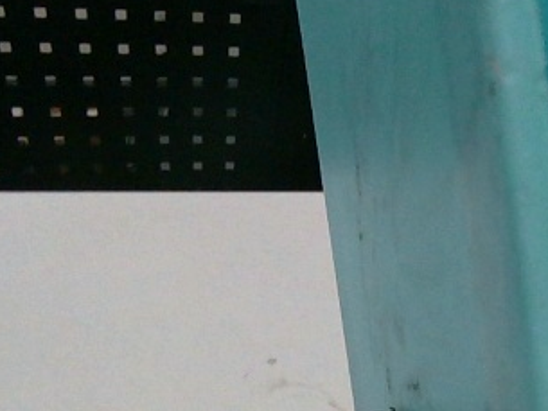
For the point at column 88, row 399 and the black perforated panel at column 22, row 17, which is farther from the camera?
black perforated panel at column 22, row 17
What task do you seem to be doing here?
No clear task is visible
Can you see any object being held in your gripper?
No, no held object is visible
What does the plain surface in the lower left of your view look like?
A flat, whitish surface with faint marks
